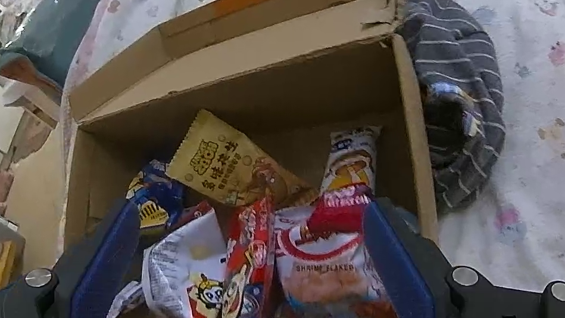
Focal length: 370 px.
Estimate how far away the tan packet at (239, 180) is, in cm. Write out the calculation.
True size ≈ 5.3 cm
Edge pixels: (225, 205), (260, 147)
Size in the image = √((260 − 225)² + (205 − 147)²) = 68 px
Distance from the camera = focal length × true size / size in the image = 370 × 5.3 / 68 = 28.8 cm
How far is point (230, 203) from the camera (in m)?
0.278
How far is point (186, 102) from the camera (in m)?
0.264
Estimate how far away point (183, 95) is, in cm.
25.3
